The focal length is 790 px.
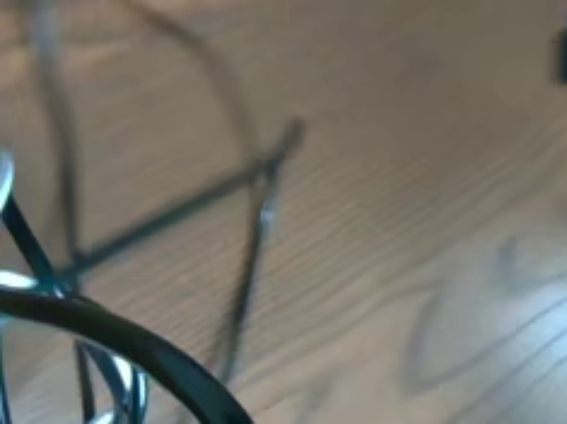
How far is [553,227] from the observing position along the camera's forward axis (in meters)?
0.504

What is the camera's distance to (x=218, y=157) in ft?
1.190

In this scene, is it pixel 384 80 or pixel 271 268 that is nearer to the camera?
pixel 271 268

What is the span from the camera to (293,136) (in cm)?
38.8

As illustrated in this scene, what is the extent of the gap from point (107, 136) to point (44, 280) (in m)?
0.066

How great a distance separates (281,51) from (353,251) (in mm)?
108

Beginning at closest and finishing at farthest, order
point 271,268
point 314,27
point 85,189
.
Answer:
point 85,189, point 271,268, point 314,27

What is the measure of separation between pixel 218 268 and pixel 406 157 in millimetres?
134

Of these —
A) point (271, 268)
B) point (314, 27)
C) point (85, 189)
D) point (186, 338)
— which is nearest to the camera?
point (85, 189)

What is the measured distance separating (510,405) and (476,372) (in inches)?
1.45

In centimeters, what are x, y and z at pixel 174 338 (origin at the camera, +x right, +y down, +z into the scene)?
(-4.7, 5.5, 34.3)

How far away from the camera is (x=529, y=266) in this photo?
0.488 m

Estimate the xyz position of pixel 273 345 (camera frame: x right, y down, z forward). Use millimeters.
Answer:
(-5, 63, 373)

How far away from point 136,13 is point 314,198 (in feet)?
0.407

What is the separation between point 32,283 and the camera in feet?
1.011

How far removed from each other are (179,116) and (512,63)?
9.52 inches

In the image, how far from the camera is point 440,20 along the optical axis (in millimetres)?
456

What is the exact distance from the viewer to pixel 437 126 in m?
0.448

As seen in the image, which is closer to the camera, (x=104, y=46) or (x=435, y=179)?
(x=104, y=46)

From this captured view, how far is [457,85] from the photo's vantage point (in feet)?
1.510

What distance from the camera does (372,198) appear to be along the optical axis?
0.416 meters

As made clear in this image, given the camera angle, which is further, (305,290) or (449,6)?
(449,6)

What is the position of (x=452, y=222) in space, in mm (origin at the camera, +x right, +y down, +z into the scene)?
(97, 6, 449)
